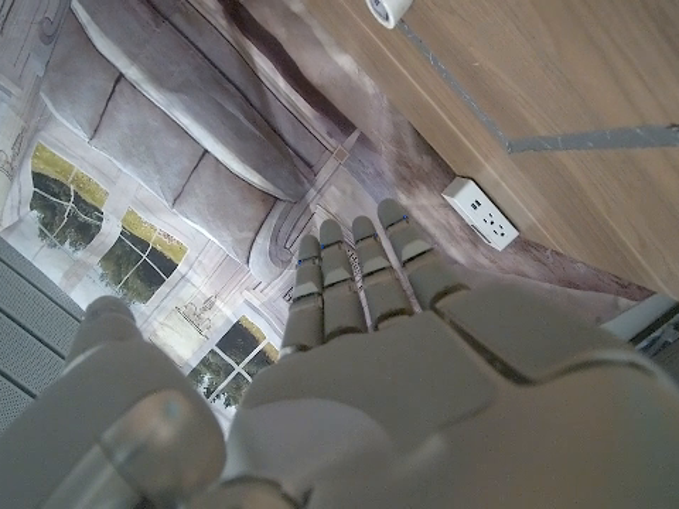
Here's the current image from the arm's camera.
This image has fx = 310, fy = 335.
How far does the spot at column 625, row 48 lie from the point of view of this shot? Tell me briefly.
Answer: About 7.4 inches from the camera.
Is the spot at column 140, row 320 located more distant from the camera compared to the spot at column 40, row 381?
Answer: Nope
What depth does the camera see the spot at column 307, row 156 at? Tell me briefly.
Answer: Roughly 26.0 inches from the viewpoint.
